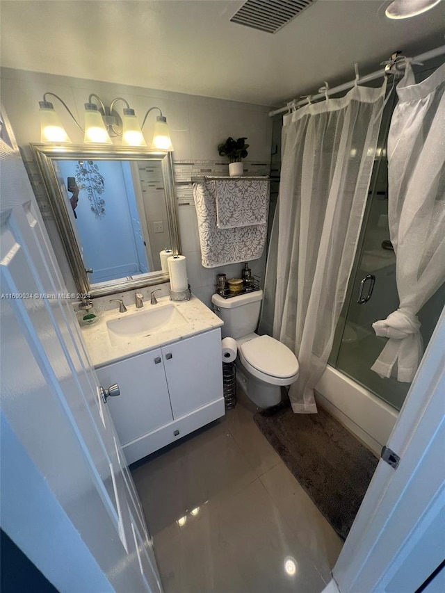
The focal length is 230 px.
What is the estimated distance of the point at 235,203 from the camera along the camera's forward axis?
5.13ft

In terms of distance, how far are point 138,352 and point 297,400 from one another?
1.27m

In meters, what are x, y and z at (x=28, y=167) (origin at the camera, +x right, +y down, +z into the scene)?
(-0.94, -0.62, 1.13)

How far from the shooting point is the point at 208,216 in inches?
60.3

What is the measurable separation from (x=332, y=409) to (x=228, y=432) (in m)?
0.79

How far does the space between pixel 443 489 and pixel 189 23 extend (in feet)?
4.95

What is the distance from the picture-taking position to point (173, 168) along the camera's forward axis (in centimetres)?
146

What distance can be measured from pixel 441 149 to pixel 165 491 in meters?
2.09

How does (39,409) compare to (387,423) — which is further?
(387,423)

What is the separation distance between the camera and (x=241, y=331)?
73.7 inches

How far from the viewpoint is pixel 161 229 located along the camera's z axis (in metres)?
1.53

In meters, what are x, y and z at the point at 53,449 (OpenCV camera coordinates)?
(-0.20, 0.18, 0.27)

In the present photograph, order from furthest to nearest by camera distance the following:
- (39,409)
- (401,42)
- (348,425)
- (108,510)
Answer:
(348,425) → (401,42) → (108,510) → (39,409)

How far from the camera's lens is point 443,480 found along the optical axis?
0.51 metres

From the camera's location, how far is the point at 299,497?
127 cm

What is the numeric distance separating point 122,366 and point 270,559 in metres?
1.12

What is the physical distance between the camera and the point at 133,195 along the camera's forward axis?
4.56ft

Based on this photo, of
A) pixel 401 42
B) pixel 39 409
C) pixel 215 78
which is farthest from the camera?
pixel 215 78

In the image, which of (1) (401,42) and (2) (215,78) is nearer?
(1) (401,42)

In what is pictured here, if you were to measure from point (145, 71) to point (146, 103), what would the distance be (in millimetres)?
211

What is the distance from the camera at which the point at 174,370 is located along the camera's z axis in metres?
1.30

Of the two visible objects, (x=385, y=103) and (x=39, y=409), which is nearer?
(x=39, y=409)

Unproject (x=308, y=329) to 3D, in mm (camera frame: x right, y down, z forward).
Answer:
(575, 219, 1561)
